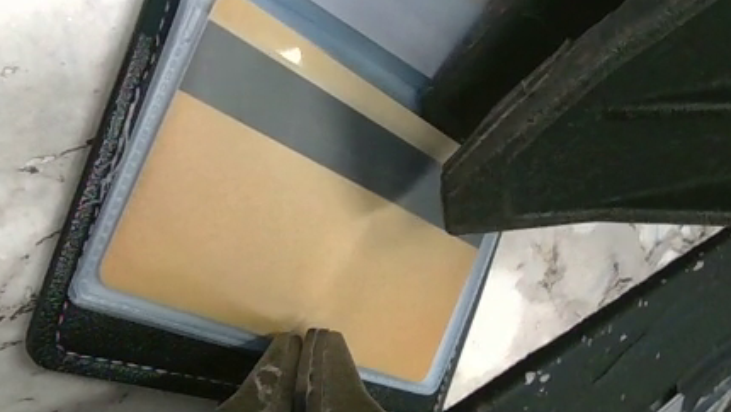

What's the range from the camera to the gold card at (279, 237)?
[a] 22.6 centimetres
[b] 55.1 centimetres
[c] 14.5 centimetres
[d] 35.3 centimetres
c
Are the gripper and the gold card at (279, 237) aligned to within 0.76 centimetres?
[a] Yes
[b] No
b
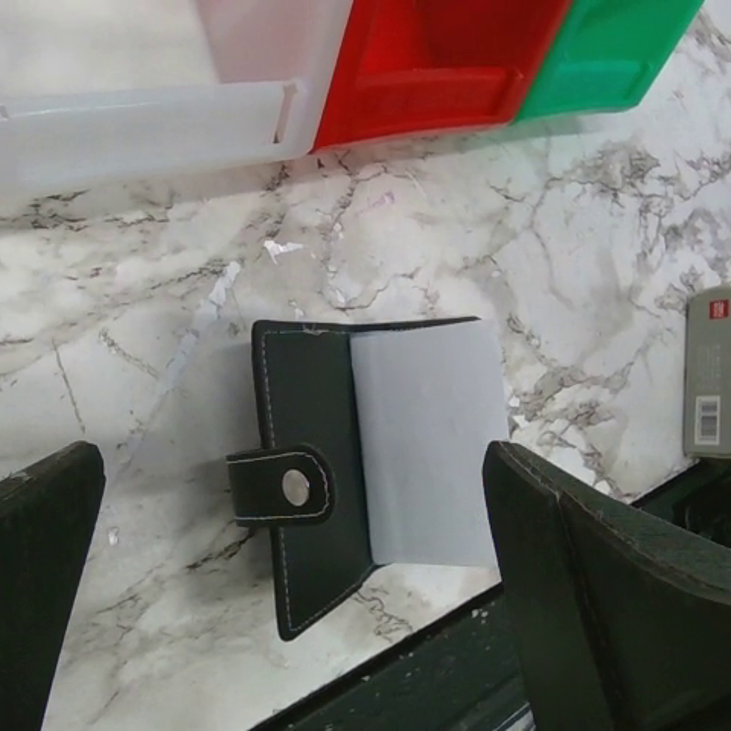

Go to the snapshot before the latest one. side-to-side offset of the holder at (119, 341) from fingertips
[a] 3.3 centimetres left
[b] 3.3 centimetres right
a
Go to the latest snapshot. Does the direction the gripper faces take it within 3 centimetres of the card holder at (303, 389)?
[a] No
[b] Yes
a
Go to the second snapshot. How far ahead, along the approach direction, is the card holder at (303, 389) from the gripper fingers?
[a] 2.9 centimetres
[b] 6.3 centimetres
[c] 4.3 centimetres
b
